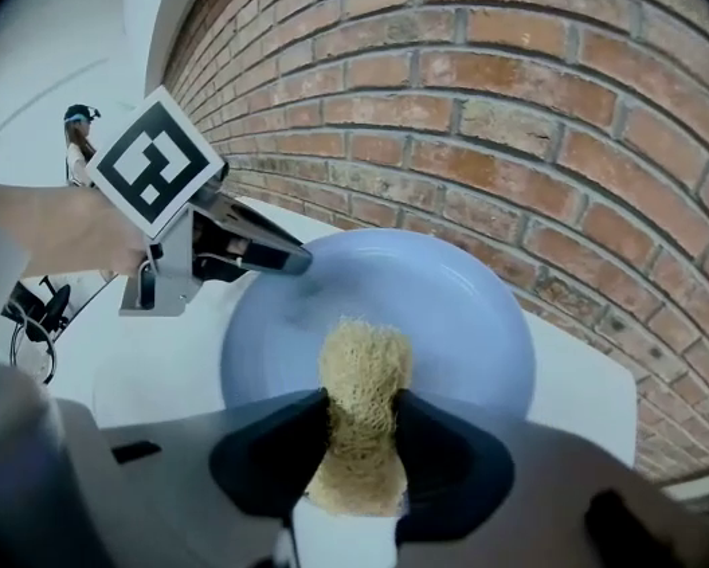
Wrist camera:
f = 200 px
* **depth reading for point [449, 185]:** 26.3cm
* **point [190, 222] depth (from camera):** 11.4cm
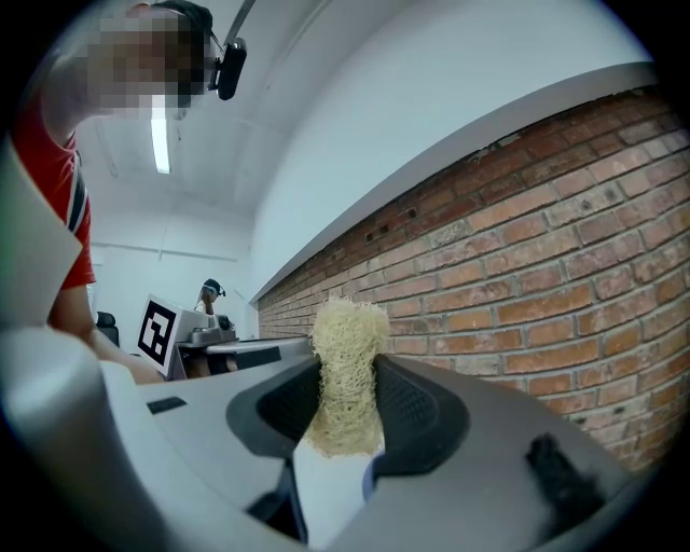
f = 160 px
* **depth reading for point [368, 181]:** 47.4cm
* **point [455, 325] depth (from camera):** 37.1cm
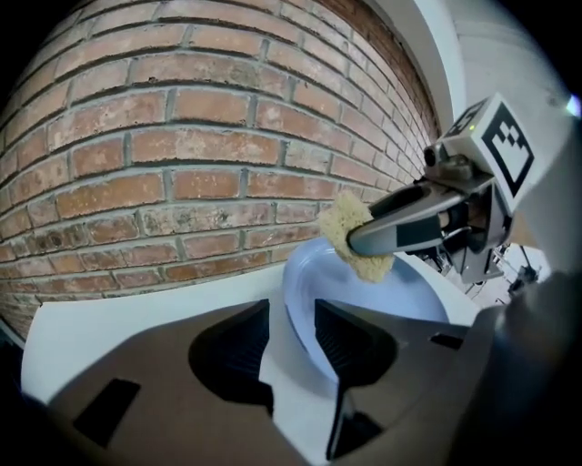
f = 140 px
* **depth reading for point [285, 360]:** 10.7cm
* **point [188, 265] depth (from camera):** 24.4cm
